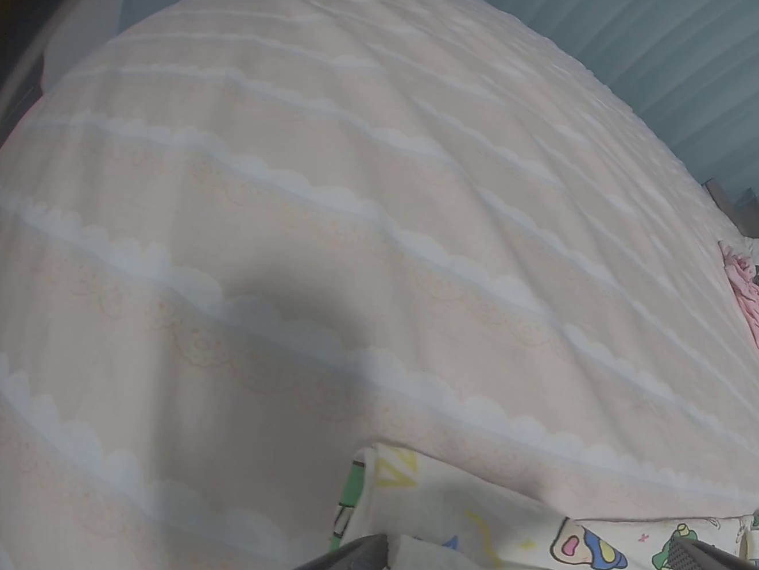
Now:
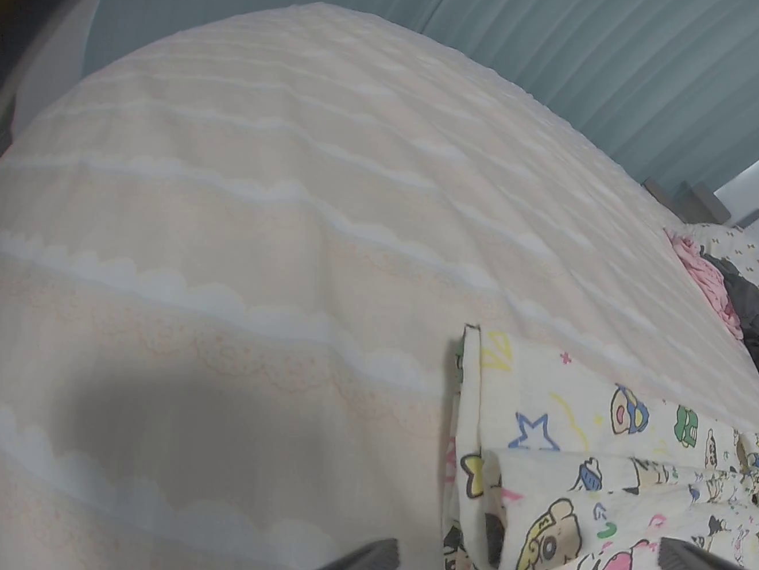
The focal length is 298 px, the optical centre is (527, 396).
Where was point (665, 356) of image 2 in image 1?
[677, 437]
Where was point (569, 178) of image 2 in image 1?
[608, 179]
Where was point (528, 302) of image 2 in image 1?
[474, 400]
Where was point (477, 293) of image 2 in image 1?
[387, 400]
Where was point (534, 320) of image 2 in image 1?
[475, 430]
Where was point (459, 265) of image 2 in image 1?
[370, 353]
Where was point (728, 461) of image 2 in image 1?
hidden
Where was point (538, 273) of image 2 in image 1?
[507, 344]
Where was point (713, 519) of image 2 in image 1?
out of view
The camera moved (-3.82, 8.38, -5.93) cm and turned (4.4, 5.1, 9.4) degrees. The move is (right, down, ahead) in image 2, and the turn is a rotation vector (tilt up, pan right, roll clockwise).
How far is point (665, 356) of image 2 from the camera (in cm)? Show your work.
Match in image 1: (677, 437)
Lens distortion: too large to triangulate
Depth ≈ 32.6 cm
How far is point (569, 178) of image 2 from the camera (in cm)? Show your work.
Match in image 1: (608, 179)
Lens distortion: too large to triangulate
Depth ≈ 40.8 cm
